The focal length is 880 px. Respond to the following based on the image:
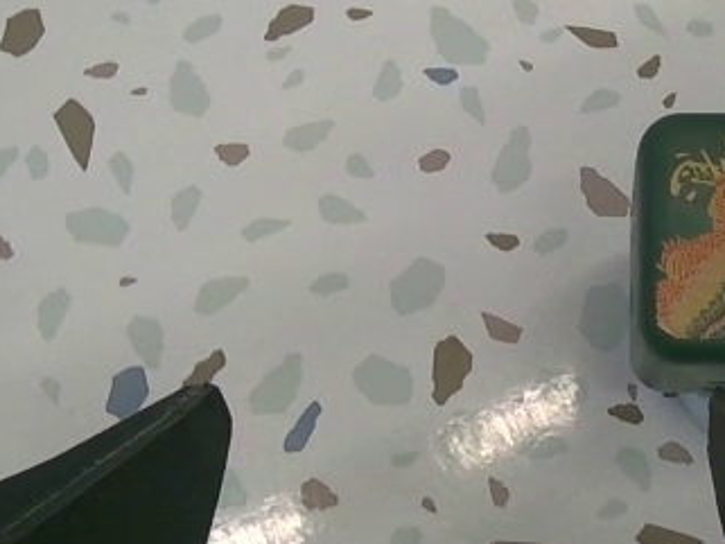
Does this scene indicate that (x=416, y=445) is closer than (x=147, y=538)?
No

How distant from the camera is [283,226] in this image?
0.936 ft

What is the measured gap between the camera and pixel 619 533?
24.1 cm

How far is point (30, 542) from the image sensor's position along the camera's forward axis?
0.094 metres

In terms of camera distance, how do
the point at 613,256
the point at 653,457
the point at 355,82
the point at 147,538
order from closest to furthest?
the point at 147,538, the point at 653,457, the point at 613,256, the point at 355,82

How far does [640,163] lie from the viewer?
0.188 m

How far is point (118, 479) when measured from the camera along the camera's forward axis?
11.3 cm

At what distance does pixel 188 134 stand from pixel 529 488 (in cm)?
15.8

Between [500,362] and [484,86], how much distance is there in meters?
0.094

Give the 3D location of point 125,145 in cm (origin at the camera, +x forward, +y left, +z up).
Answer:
(30.2, 7.6, 4.1)

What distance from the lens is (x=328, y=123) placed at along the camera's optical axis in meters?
0.295

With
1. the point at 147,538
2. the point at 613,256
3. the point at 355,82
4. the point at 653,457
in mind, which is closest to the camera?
the point at 147,538

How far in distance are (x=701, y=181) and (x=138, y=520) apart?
5.04 inches

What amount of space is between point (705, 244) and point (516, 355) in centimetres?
9.4

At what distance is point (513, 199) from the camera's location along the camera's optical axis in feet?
0.910

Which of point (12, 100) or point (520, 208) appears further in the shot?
point (12, 100)

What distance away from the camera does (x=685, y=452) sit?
0.803 feet

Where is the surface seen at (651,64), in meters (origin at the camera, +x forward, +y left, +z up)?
(0.286, -0.097, 0.070)

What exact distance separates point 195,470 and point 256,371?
0.133 m

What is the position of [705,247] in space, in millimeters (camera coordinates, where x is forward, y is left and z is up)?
(176, -72, 5)

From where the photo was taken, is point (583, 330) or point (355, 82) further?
point (355, 82)

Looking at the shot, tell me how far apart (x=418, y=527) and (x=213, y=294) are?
0.094 metres

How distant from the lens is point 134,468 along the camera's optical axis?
0.118 meters
